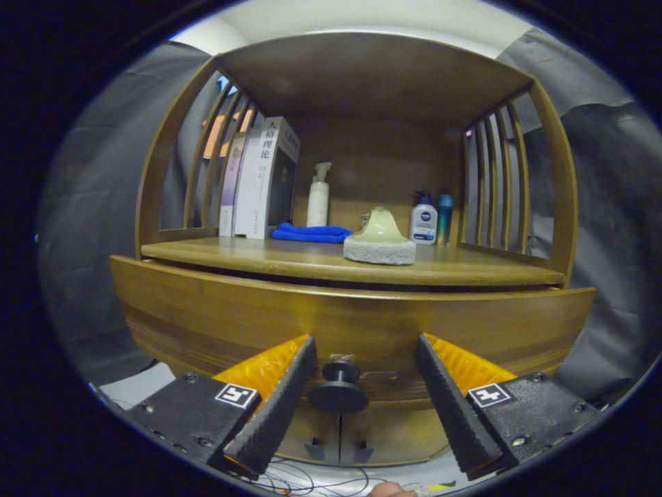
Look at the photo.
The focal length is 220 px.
Query: Depth difference? the surface at <545, 177> vs. the surface at <189, 305>.
Result: About 34.3 cm
Query: I want to know how far the desk at pixel <306, 261> is from the camera.
Result: About 19.8 cm
Query: Could you estimate how far the surface at <412, 131> is from the camera?
Result: About 47.7 cm
Query: In this picture, how far from the camera is the surface at <497, 152>?
Result: About 31.3 cm
Query: What's the camera depth reading for the surface at <478, 284>?
Result: About 16.5 cm
Query: how far away is the surface at <340, 362> from the camera in this shot
Result: About 13.3 cm
Query: How far is the surface at <416, 138> from me, looking through this camera?
Result: About 47.9 cm
Query: Distance between the desk at pixel <306, 261> and the surface at <497, 152> please
Result: About 44.2 cm
